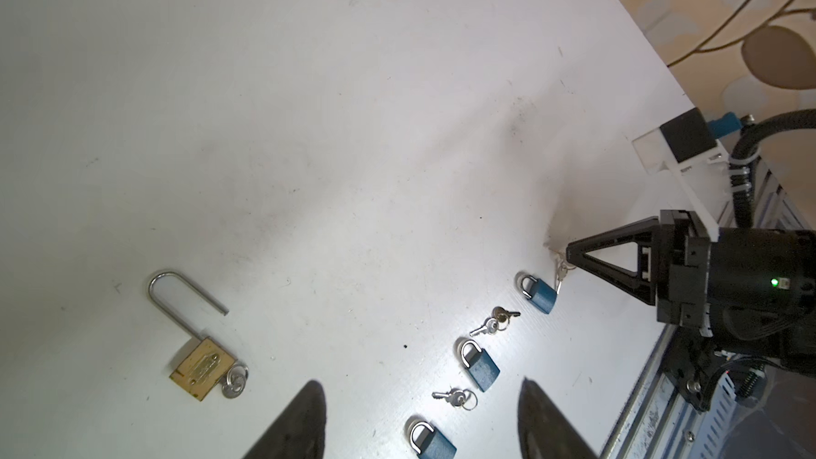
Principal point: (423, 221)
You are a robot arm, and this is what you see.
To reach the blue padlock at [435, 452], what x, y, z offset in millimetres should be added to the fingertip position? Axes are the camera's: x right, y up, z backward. (10, -121, -153)
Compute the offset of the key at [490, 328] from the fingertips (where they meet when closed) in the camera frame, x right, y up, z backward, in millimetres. (64, -42, -198)
